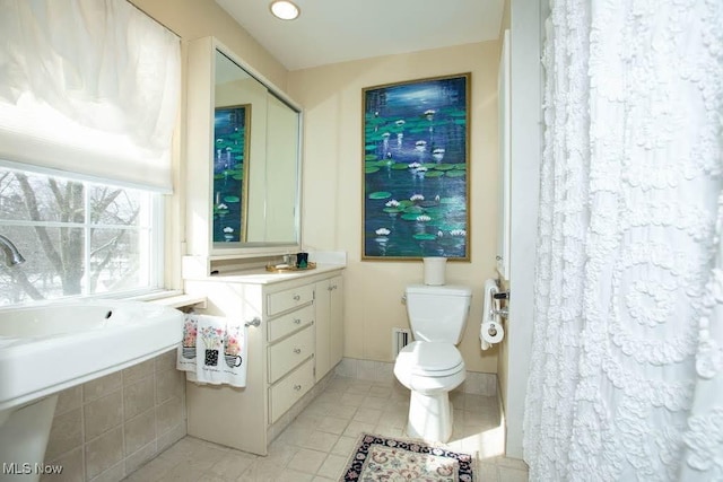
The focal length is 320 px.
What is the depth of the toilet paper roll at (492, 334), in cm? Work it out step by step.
Edges: (480, 332), (504, 332)
True size: about 13.2 cm
Size in the image = 504 - 480 = 24 px
Depth = focal length * true size / size in the image = 320 * 13.2 / 24 = 176.0 cm
